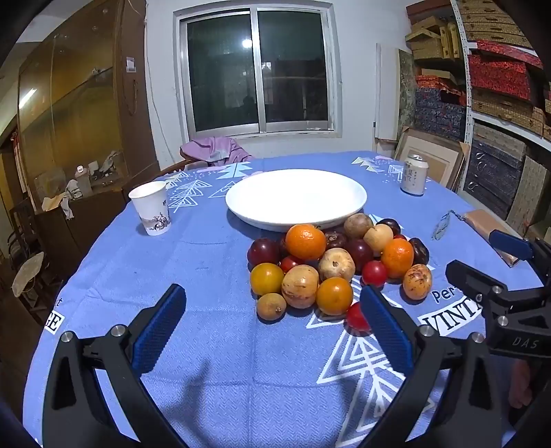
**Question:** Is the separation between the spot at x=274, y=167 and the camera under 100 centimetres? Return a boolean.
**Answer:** True

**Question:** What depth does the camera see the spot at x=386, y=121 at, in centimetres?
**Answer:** About 136.1 centimetres from the camera.

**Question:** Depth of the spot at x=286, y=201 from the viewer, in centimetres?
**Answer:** 41.2 centimetres from the camera.

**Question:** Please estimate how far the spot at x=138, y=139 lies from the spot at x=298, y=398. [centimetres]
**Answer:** Close to 146.0 centimetres.

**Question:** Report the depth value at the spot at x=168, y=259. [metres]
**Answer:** Somewhere near 0.288 metres.

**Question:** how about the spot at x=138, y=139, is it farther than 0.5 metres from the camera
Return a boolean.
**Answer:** True

